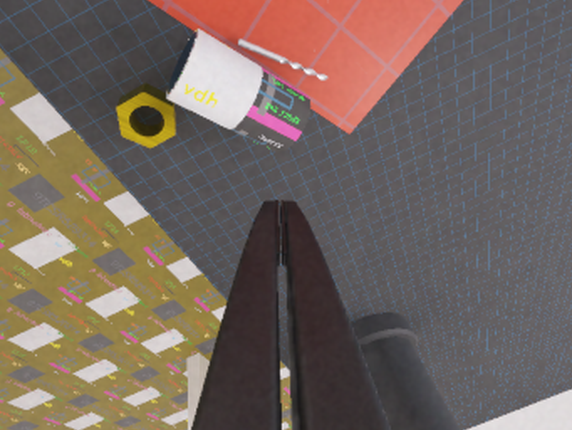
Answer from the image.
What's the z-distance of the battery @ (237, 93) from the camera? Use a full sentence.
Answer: The camera is separated from the battery @ (237, 93) by 0.138 meters.
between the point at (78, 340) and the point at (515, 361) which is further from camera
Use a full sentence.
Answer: Between the point at (78, 340) and the point at (515, 361), the more distant from the lens is the point at (78, 340).
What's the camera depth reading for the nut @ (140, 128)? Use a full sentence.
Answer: The depth of the nut @ (140, 128) is 0.163 meters.
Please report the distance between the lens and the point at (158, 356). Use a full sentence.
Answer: As far as I can tell, the point at (158, 356) is 1.822 meters from the camera.
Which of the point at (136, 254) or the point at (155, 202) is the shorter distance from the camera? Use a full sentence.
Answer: In the depth comparison of the point at (136, 254) and the point at (155, 202), the closer one is the point at (155, 202).
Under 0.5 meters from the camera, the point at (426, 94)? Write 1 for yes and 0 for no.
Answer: 1
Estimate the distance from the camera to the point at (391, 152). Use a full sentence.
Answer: In camera coordinates, the point at (391, 152) has a depth of 0.223 meters.
